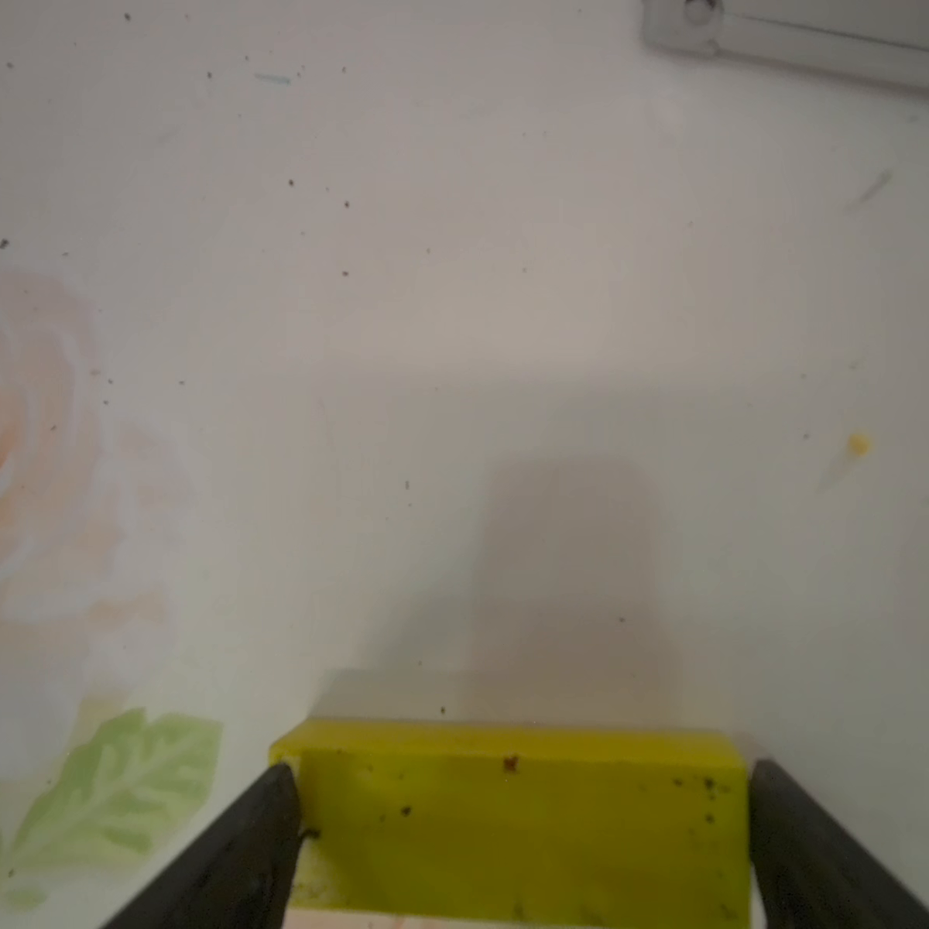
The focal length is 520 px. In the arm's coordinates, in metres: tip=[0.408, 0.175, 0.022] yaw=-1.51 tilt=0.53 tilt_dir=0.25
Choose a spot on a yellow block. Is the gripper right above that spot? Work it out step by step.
Yellow block: at (526, 824)
Going straight down, the gripper lands at: (523, 780)
Offset right in the image ≈ 0.001 m
Offset up in the image ≈ -0.004 m
Image right, in the arm's axes = (cos(yaw), sin(yaw)) = (cos(-1.51), sin(-1.51)) = (0.061, -0.998)
Image up, in the arm's axes = (-sin(yaw), cos(yaw)) = (0.998, 0.061)
Move = offset right × image right + offset up × image up = 0.001 × (0.061, -0.998) + (-0.004) × (0.998, 0.061) = (-0.004, -0.001) m
Goal = tip + move = (0.408, 0.175) + (-0.004, -0.001) = (0.404, 0.174) m
Distance to move = √((-0.004)² + (-0.001)²) = 0.004 m
Lined up (within 0.02 m)? 0.004 < 0.02, so yes
